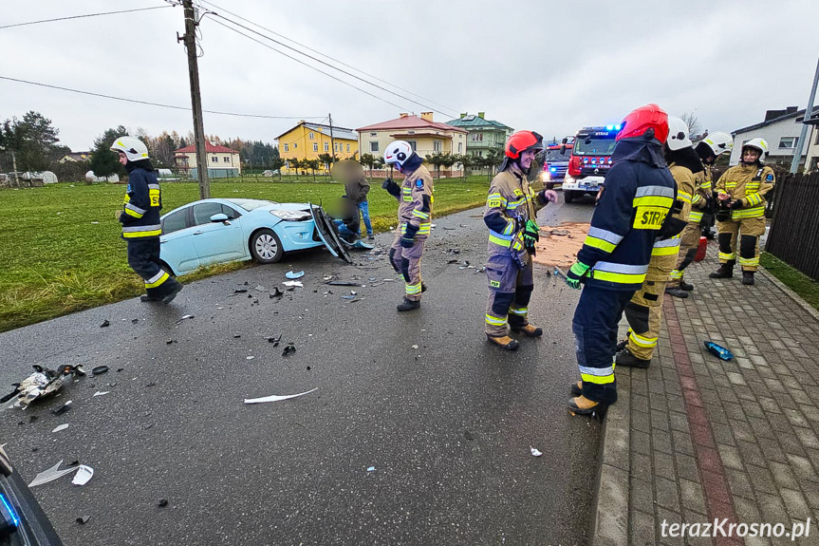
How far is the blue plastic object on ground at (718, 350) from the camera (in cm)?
357.0
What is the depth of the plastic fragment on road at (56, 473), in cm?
237.7
